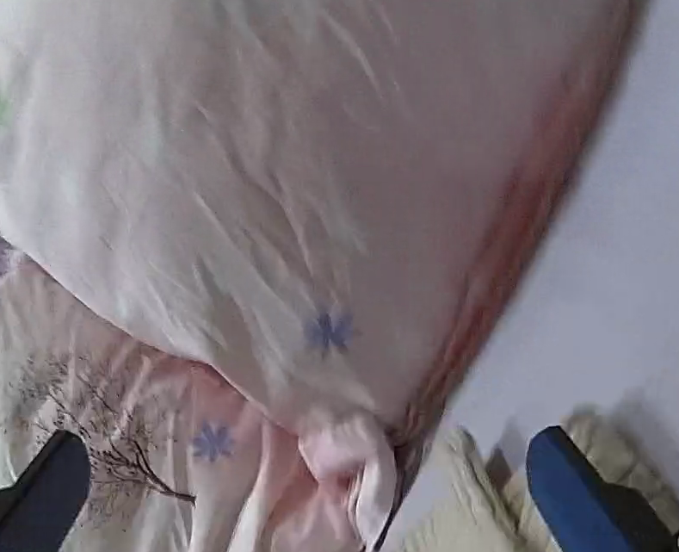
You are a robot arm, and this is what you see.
camera-to-spot at [401, 276] distance: 20.9cm
farther item, the spot at [398, 383] vs the spot at [641, 69]: the spot at [398, 383]
the spot at [503, 490] depth estimate: 17.7cm
distance from the spot at [469, 145] to the spot at [401, 276]: 5.8cm
the spot at [461, 482] camera depth: 19.7cm
viewer distance to the spot at [496, 213]: 20.4cm
lens-to-spot at [469, 145] distance: 18.7cm
range the spot at [641, 69] to the spot at [496, 213]: 8.6cm
